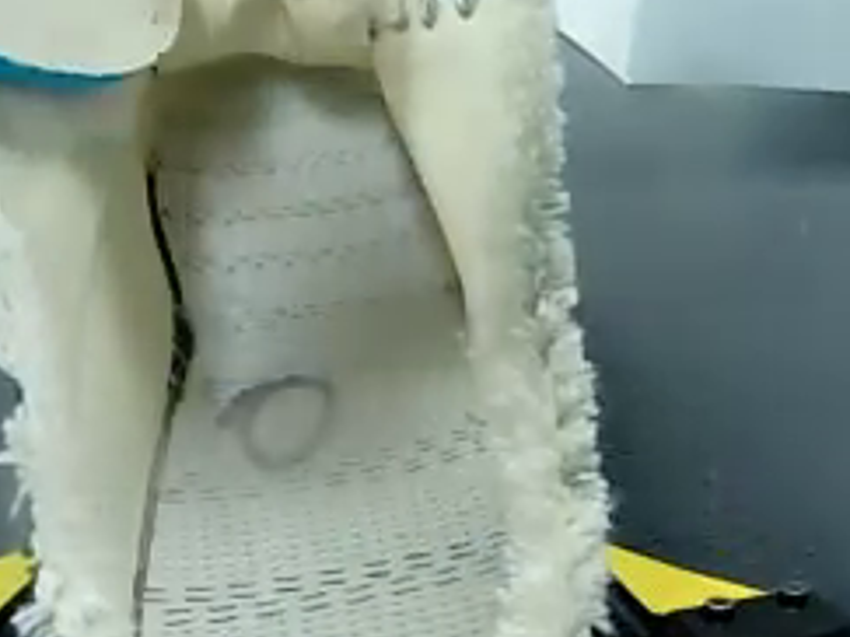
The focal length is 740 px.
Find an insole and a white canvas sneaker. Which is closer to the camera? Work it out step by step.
Insole: at (320, 586), depth ≈ 11.4 cm
White canvas sneaker: at (267, 267), depth ≈ 18.3 cm
Compare the depths: 11.4 < 18.3
Closer to the camera: insole
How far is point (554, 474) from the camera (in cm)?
8.1
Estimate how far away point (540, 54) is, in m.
0.093
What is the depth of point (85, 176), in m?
0.119
